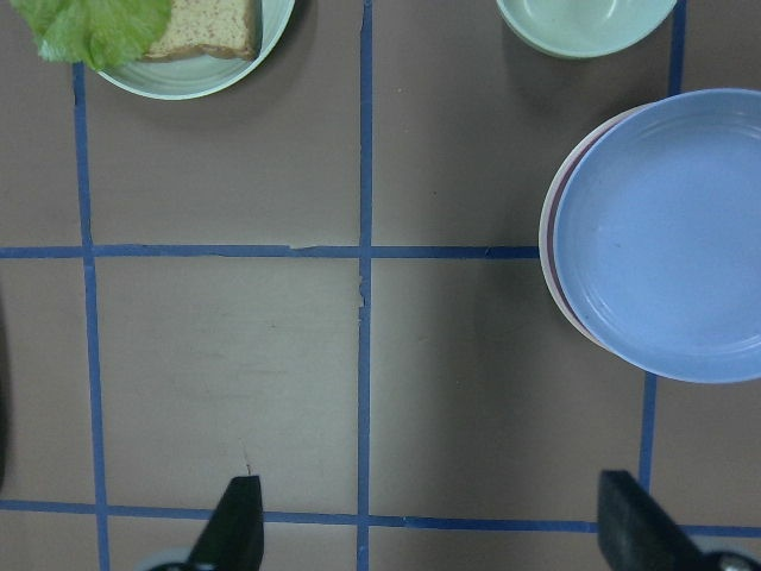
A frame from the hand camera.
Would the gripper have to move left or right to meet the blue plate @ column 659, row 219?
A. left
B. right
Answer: B
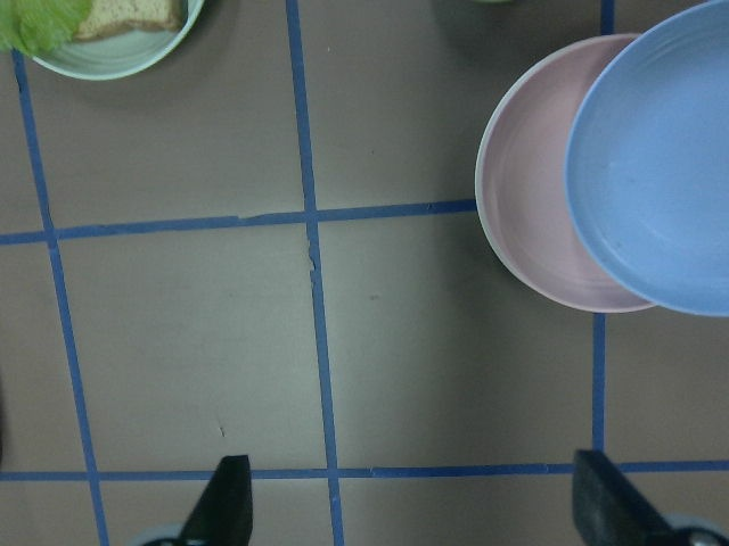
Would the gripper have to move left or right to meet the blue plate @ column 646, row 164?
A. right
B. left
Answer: A
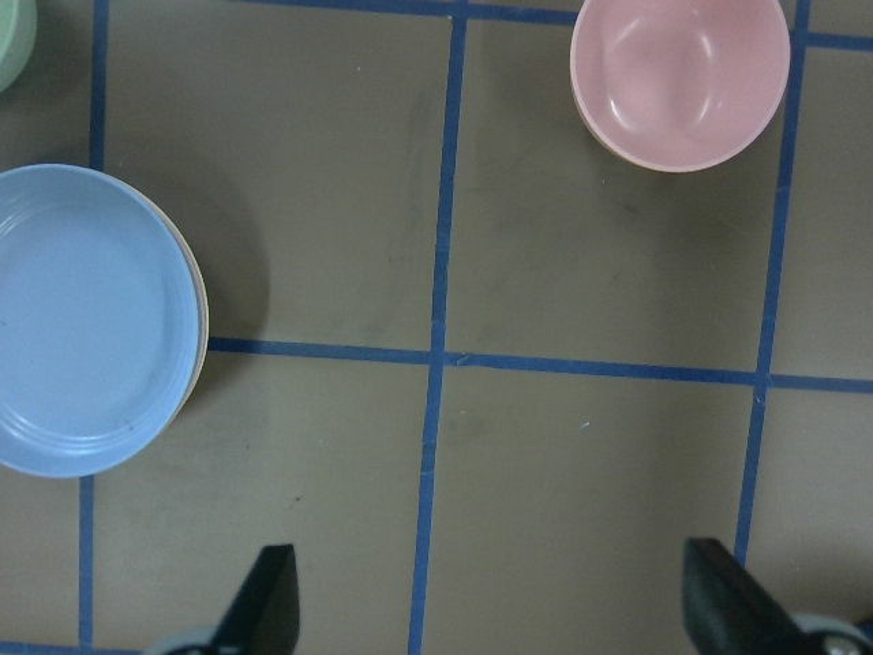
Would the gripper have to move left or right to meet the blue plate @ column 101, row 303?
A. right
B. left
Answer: B
